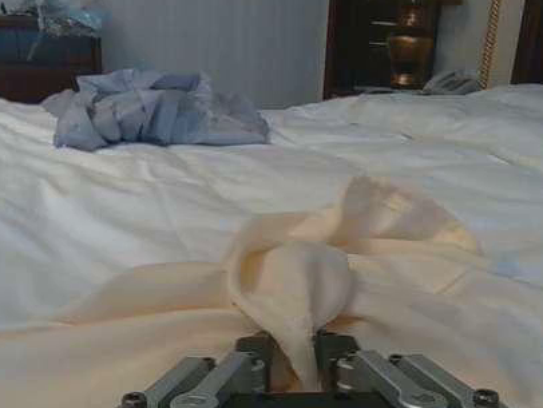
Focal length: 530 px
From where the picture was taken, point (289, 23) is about 3.63 m away.
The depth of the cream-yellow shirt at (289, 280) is 0.25 m.
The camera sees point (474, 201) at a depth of 0.67 m.
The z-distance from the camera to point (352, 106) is 1.56 m.
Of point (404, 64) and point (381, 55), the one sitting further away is point (381, 55).
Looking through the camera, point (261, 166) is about 0.77 m away.
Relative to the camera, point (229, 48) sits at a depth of 3.52 m.
